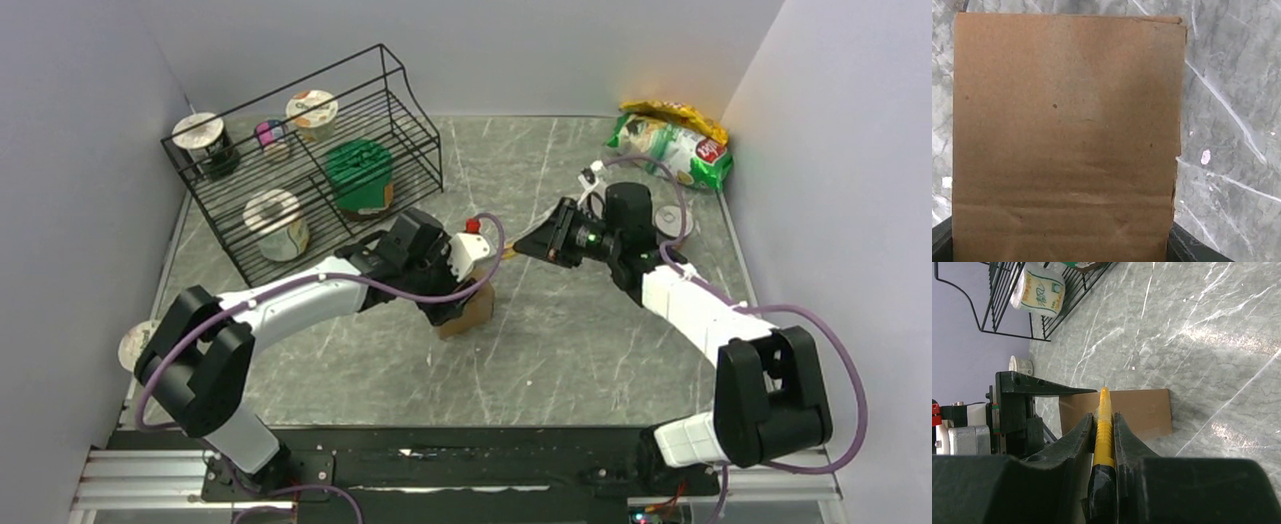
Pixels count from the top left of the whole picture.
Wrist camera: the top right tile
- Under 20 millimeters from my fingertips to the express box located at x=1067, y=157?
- No
